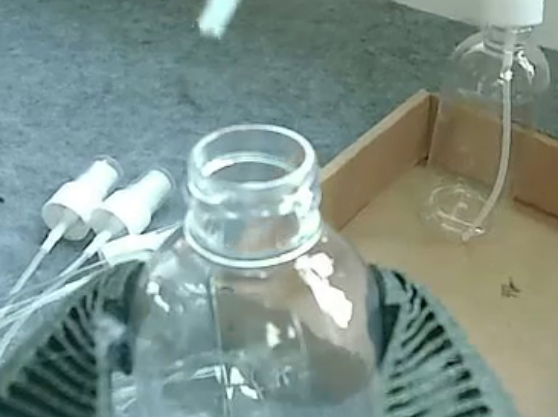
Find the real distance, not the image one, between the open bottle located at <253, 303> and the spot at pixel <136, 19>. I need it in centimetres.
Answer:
approx 40.7 centimeters
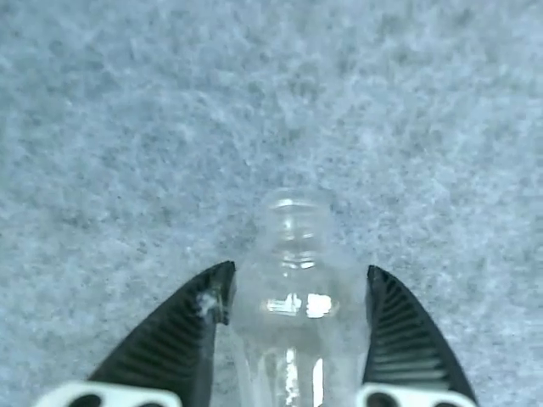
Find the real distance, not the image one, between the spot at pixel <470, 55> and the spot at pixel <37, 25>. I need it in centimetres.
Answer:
approx 11.4 centimeters
